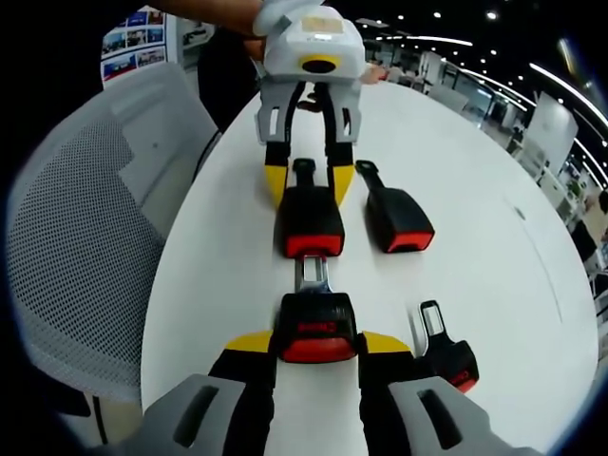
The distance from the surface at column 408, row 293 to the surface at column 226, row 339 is 6.1in.
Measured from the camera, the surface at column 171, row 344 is 4.6in away.
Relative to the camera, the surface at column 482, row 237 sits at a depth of 8.2in.
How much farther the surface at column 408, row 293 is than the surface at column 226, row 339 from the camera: 1.2in.
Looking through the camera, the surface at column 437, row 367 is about 3.7in away.
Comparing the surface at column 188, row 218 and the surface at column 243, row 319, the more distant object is the surface at column 188, row 218.
